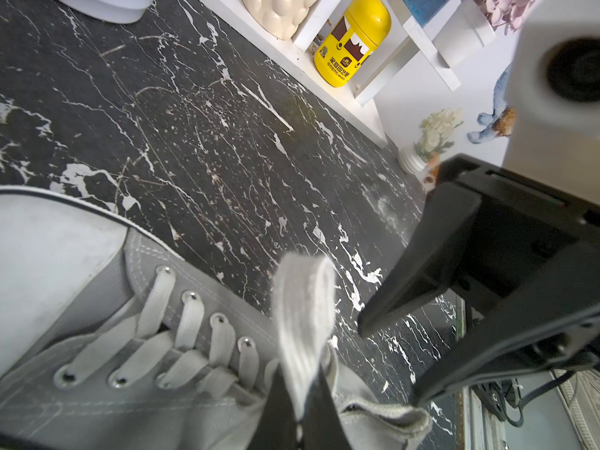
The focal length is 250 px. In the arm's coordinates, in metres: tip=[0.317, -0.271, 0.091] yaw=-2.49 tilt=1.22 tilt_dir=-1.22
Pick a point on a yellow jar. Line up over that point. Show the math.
Yellow jar: at (353, 42)
Going straight down, the gripper lands at: (242, 375)
Gap right in the image ~ 0.092 m
Gap up in the image ~ 0.415 m
Image right, in the arm's axes = (cos(yaw), sin(yaw)) = (cos(-2.49), sin(-2.49)) = (-0.795, -0.606)
Image up, in the arm's axes = (-sin(yaw), cos(yaw)) = (0.606, -0.795)
Move = gap right * image right + gap up * image up = 0.092 * (-0.795, -0.606) + 0.415 * (0.606, -0.795) = (0.178, -0.386) m
Goal = tip + move = (0.317, -0.271) + (0.178, -0.386) = (0.495, -0.657) m
Distance to move = sqrt(0.178**2 + (-0.386)**2) = 0.425 m
Lined up already (within 0.02 m)? 0.425 >= 0.02, so no
